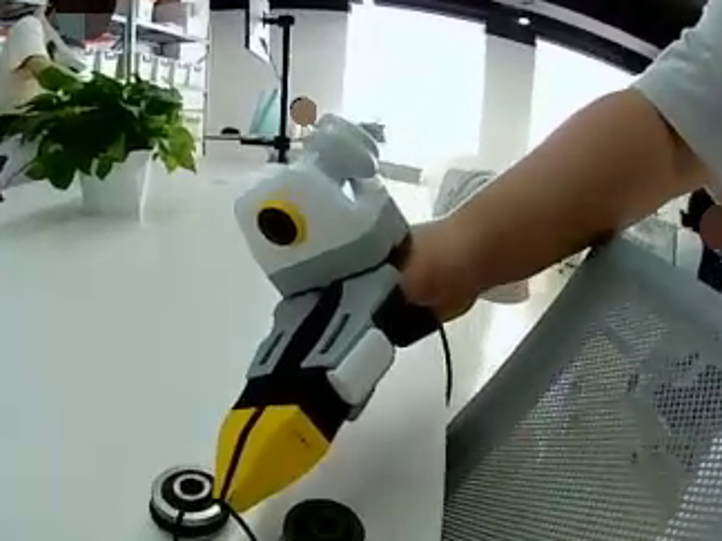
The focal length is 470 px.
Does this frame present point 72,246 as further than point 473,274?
Yes

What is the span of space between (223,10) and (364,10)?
1560mm

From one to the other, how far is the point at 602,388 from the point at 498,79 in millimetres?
5172

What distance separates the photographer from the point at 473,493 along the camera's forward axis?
0.273 metres

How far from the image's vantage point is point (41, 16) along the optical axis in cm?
115.7

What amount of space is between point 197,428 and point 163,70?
4036 millimetres

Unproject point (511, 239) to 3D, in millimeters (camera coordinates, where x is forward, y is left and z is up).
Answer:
(304, -100, 24)

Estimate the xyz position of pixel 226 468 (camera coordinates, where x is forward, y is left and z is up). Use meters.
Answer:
(0.185, 0.057, -0.085)

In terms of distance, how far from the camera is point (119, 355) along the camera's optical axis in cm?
35.2

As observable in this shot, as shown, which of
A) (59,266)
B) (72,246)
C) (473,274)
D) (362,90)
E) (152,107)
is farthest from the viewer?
(362,90)

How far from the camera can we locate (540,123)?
187.02 inches

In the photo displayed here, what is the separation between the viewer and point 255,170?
5.578 feet

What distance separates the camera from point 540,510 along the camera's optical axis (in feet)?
0.728

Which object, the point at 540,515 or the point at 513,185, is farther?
the point at 513,185

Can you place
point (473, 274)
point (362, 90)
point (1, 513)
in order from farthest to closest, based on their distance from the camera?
point (362, 90)
point (473, 274)
point (1, 513)

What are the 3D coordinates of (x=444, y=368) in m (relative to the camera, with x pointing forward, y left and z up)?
(0.435, -0.080, -0.088)

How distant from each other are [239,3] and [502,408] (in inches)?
221.38

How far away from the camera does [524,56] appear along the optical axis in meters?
4.633

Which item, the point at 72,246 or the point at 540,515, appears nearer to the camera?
the point at 540,515

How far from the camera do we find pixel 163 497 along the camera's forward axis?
0.651 ft

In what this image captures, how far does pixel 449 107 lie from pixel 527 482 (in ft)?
16.508

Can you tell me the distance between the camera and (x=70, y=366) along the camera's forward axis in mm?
321

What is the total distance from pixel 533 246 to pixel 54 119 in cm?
78.5
